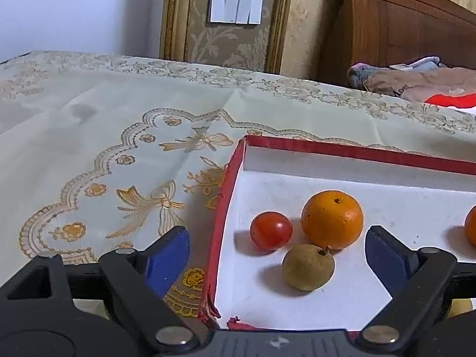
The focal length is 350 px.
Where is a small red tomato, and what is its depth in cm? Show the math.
Location: (270, 228)
Opposite edges: (252, 239), (289, 221)
Span in pixels = sqrt((289 - 252)^2 + (239 - 221)^2) = 41 px
Physical span: about 2.7 cm
Depth = focal length * physical span / span in pixels = 350 * 2.7 / 41 = 23.0 cm
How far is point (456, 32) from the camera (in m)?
1.812
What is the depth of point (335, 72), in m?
1.250
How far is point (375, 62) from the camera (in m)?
1.316
